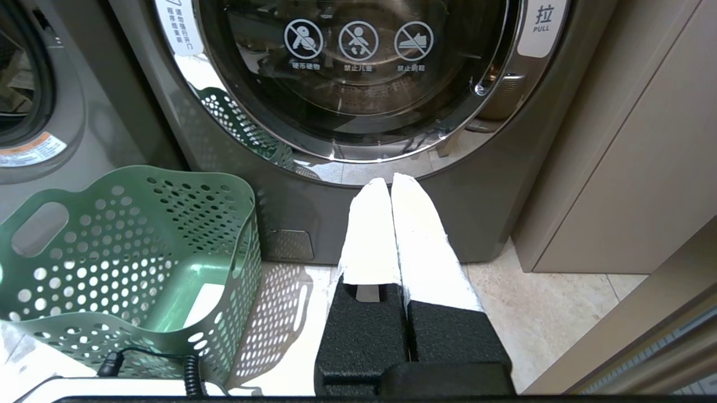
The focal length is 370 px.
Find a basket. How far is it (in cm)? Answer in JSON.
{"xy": [168, 224], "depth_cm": 79.3}
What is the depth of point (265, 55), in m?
0.502
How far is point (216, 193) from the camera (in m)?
0.703
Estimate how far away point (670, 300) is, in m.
0.367
